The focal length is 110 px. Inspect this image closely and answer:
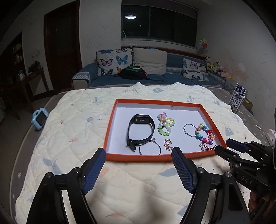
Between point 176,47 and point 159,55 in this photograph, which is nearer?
point 159,55

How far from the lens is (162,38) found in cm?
208.3

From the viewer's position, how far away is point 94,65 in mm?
1468

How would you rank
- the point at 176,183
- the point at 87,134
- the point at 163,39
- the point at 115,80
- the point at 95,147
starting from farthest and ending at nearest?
the point at 163,39 > the point at 115,80 > the point at 87,134 > the point at 95,147 > the point at 176,183

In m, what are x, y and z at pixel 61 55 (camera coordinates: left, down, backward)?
(1.580, -1.323, -1.430)

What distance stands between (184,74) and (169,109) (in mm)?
1849

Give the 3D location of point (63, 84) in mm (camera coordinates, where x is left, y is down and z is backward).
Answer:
(1684, -805, -1836)

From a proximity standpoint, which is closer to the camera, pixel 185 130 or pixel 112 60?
pixel 185 130

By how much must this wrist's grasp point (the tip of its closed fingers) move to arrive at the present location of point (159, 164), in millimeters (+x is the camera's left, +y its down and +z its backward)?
(-43, 58, -73)

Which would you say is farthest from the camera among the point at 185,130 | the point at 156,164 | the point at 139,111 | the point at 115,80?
the point at 115,80

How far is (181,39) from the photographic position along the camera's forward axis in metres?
2.087

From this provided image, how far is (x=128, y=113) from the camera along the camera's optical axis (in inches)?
12.54

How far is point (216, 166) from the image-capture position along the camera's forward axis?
0.187 m

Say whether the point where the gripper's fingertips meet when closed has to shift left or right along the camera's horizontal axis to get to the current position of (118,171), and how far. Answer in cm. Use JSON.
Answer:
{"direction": "left", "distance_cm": 3.8}

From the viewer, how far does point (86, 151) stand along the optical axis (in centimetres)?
21.6

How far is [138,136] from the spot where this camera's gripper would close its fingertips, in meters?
0.126

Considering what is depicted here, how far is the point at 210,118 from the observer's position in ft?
0.935

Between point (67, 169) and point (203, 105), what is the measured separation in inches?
19.46

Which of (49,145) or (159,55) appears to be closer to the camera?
(49,145)

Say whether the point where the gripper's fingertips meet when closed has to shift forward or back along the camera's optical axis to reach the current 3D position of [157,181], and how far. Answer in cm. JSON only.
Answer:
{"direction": "forward", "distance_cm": 4.5}

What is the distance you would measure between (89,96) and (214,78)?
7.539 feet

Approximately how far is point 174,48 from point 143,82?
5.800 feet

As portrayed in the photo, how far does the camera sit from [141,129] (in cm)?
27.3

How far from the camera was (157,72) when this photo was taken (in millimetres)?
1695

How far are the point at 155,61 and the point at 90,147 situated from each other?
1.833 metres

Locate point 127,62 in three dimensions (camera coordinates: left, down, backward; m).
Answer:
(0.184, -0.964, -1.593)

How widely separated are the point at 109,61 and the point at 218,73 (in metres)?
2.131
